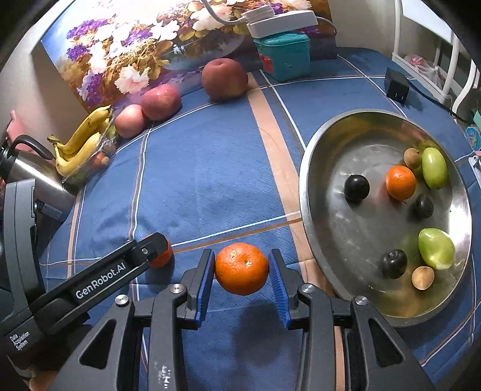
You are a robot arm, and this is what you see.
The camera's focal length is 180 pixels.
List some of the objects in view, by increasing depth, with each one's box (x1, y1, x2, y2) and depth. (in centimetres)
1. black plum: [344, 174, 370, 202]; 14.7 cm
2. red apple: [201, 58, 248, 101]; 23.5 cm
3. red apple: [141, 84, 182, 121]; 27.0 cm
4. yellow banana: [50, 118, 110, 162]; 28.6 cm
5. red apple: [115, 104, 146, 138]; 28.8 cm
6. green fruit: [106, 124, 117, 139]; 30.1 cm

